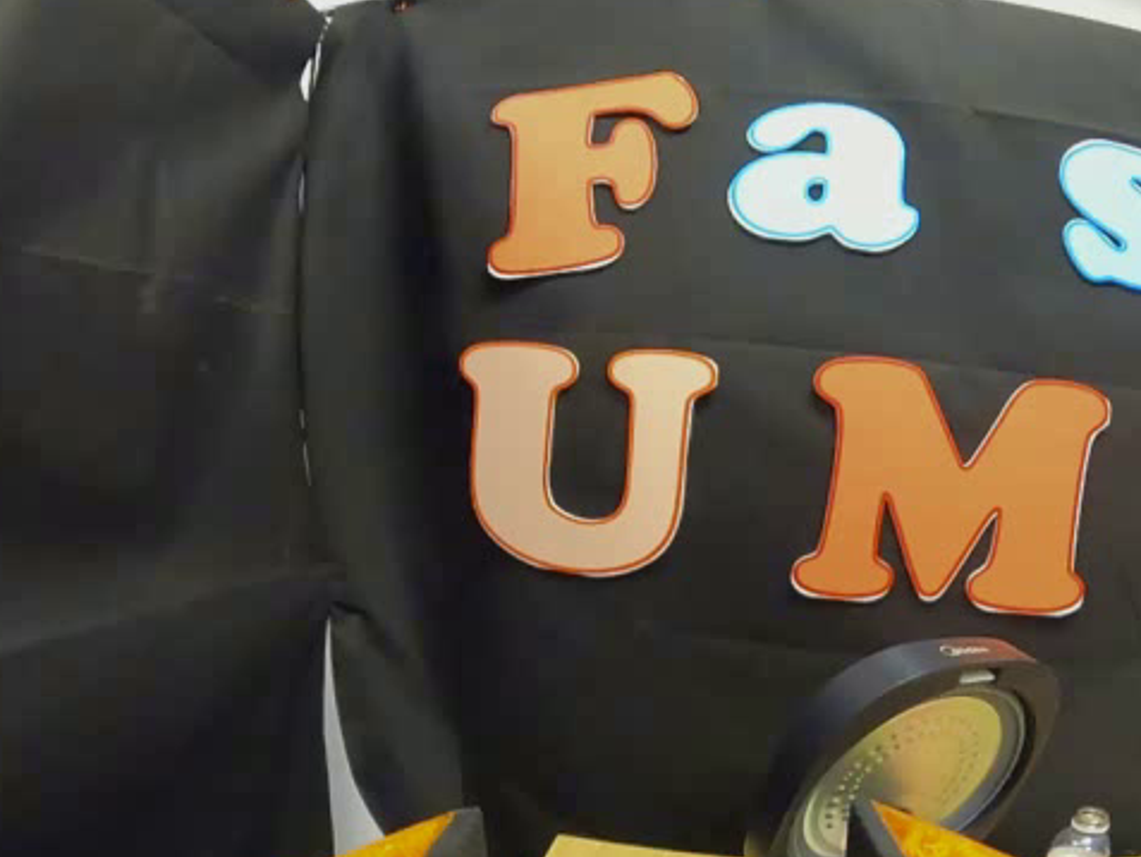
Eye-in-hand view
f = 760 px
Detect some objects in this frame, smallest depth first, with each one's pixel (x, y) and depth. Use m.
orange letter: [898, 458]; 0.846 m
blue letter: [850, 190]; 0.849 m
orange letter: [558, 161]; 0.902 m
orange letter: [517, 386]; 0.937 m

